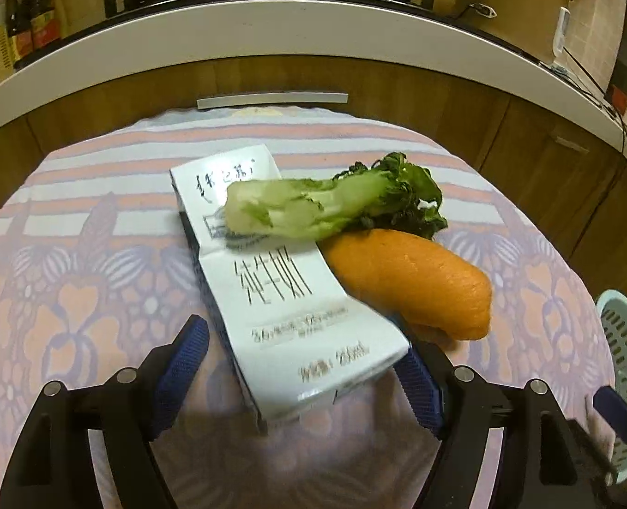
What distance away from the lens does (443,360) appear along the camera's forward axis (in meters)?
0.083

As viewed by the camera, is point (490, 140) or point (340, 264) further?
point (490, 140)

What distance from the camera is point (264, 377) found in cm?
8.1

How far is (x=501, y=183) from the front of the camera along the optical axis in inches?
15.10

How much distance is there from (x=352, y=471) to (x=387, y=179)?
4.92 inches

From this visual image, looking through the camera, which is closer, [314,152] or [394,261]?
[394,261]

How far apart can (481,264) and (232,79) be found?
0.250 m

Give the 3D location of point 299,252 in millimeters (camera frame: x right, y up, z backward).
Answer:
(-6, 1, -124)

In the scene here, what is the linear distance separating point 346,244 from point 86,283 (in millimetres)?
143

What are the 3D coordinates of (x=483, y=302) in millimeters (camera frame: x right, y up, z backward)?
(69, -20, -99)

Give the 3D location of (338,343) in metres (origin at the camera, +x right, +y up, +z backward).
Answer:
(0.008, -0.030, -0.092)

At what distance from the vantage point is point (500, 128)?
11.60 inches

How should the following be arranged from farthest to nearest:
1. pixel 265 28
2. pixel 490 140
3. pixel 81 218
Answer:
pixel 490 140 > pixel 265 28 > pixel 81 218

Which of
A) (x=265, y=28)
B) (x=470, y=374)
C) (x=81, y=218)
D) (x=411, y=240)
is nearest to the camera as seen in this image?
(x=470, y=374)

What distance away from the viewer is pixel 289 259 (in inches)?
4.79

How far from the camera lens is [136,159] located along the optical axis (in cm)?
17.7

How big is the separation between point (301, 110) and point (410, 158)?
10.8 cm

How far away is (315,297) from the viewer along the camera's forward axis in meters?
0.111

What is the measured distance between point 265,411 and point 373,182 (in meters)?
0.096

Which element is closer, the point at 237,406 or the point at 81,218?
the point at 237,406

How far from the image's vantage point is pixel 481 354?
0.121 metres

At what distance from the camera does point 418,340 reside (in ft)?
0.311

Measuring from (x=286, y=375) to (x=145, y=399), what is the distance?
44mm
